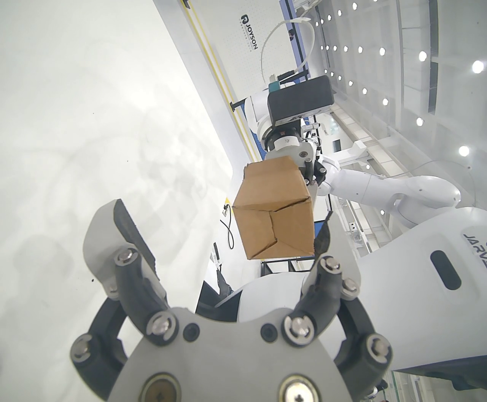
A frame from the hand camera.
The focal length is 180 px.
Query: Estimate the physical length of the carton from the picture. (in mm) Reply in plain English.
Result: It's 140 mm long.
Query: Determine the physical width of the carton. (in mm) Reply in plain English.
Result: Something like 83 mm.
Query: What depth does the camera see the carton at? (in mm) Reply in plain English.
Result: That's 194 mm.
